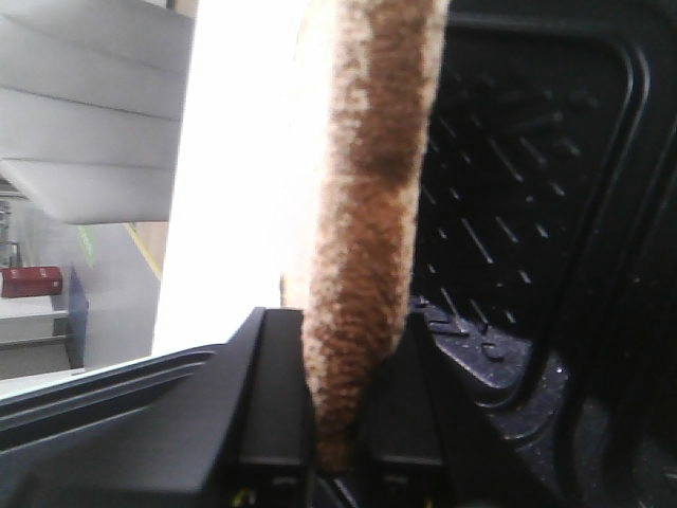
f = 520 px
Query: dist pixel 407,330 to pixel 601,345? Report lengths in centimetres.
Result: ~6.0 centimetres
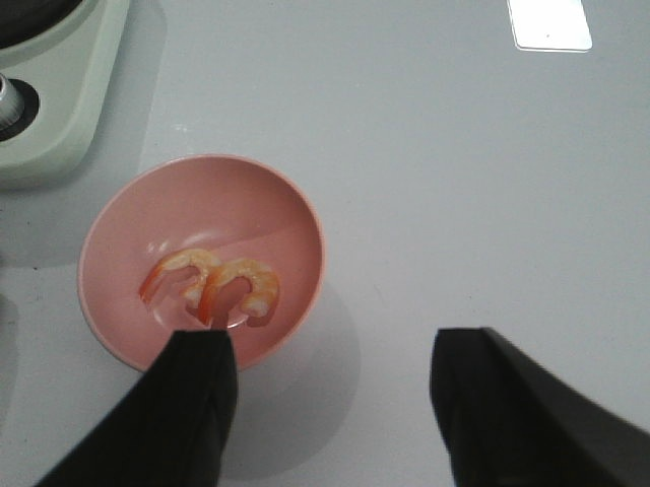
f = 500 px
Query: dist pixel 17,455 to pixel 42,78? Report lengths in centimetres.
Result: ~23.0 centimetres
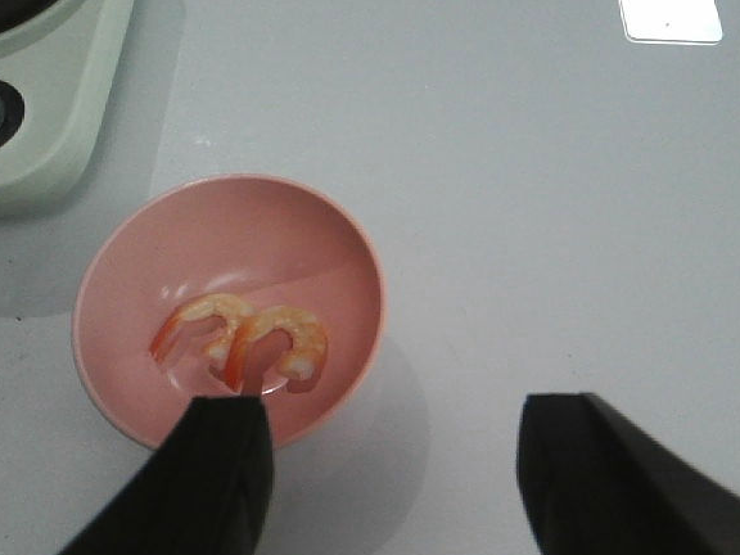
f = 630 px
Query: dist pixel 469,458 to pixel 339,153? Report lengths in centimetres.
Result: ~19.3 centimetres
